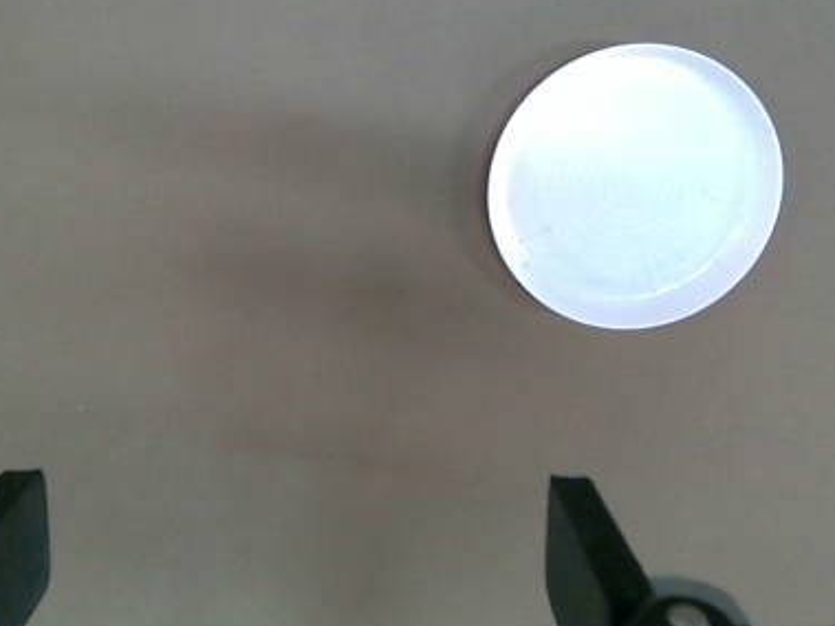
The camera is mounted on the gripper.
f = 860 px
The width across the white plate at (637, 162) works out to 7.3 inches.
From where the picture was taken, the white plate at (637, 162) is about 21.5 inches away.
